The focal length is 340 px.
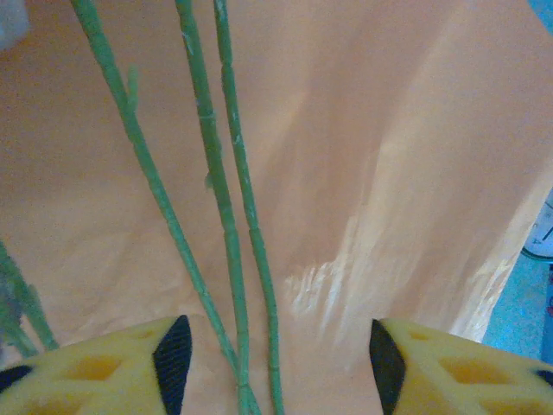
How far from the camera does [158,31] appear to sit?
13.4 cm

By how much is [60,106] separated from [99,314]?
3.23 inches

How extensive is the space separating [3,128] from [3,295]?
2.28 inches

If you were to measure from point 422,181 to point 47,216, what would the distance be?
0.20 metres

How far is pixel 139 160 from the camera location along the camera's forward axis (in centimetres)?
13.8

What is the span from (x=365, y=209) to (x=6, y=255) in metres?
0.17

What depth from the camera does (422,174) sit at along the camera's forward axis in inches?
8.57

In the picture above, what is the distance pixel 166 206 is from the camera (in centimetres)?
14.7

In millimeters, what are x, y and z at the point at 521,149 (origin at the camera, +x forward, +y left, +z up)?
(241, -175, 42)

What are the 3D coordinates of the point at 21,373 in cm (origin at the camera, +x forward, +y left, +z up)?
(6.3, 4.7, -3.1)

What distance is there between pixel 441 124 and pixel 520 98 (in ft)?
0.23

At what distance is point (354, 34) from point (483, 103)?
10.4 cm

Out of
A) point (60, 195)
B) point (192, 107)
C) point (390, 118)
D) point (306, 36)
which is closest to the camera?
point (60, 195)

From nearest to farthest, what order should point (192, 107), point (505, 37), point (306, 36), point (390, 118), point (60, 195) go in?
1. point (60, 195)
2. point (192, 107)
3. point (306, 36)
4. point (390, 118)
5. point (505, 37)

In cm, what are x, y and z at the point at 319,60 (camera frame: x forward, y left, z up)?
(18.1, -2.3, 7.8)

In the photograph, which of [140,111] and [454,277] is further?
[454,277]

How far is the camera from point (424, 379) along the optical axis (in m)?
0.07

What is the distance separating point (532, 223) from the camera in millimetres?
266

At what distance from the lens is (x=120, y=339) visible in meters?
0.07

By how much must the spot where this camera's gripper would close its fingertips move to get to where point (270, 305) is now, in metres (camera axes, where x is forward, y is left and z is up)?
(0.090, 0.004, -0.024)

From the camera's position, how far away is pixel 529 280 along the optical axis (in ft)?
1.32

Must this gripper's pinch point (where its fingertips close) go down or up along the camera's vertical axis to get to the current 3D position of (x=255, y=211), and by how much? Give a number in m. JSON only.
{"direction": "up", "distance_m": 0.028}

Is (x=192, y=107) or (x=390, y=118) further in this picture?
(x=390, y=118)

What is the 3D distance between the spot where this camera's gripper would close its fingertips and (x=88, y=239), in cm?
8.5

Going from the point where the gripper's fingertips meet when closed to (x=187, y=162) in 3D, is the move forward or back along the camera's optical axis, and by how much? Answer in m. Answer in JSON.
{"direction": "forward", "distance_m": 0.054}

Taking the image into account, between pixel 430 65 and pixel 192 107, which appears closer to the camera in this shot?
pixel 192 107

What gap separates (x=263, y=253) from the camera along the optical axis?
0.18m
